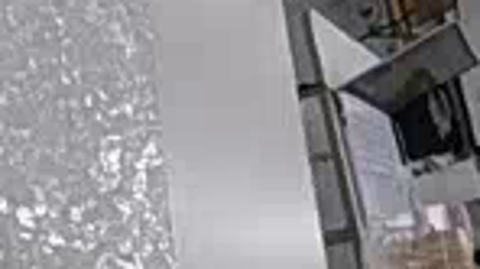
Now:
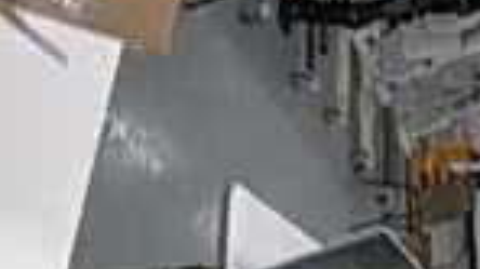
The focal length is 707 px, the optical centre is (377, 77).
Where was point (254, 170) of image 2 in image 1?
hidden
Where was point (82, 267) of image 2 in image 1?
hidden
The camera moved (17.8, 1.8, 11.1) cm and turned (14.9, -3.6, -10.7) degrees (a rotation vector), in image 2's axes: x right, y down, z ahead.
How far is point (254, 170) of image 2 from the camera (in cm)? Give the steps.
In image 1: hidden, so can't triangulate
Depth ≈ 312.7 cm
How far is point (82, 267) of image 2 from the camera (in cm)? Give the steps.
In image 1: hidden, so can't triangulate
Depth ≈ 192.9 cm
